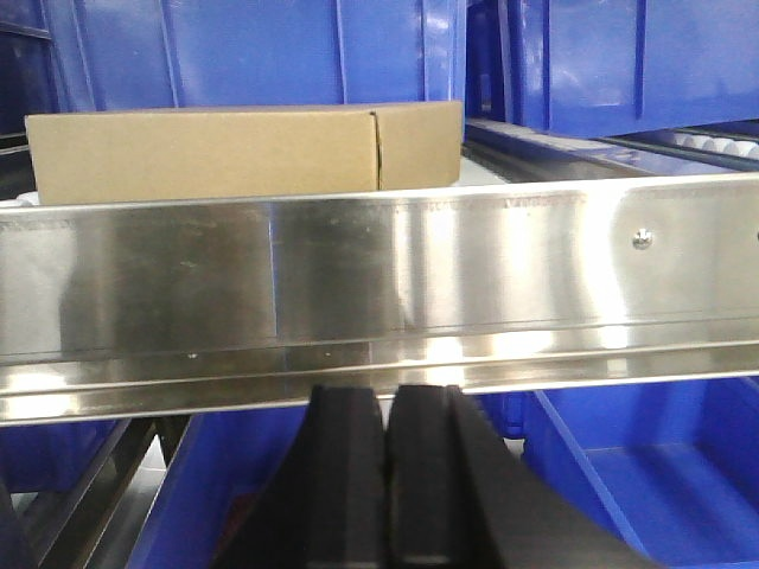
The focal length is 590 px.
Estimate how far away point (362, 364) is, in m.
0.26
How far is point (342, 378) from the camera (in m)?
0.27
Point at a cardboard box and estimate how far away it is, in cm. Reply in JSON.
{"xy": [243, 153], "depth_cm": 29.4}
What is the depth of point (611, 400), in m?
0.92
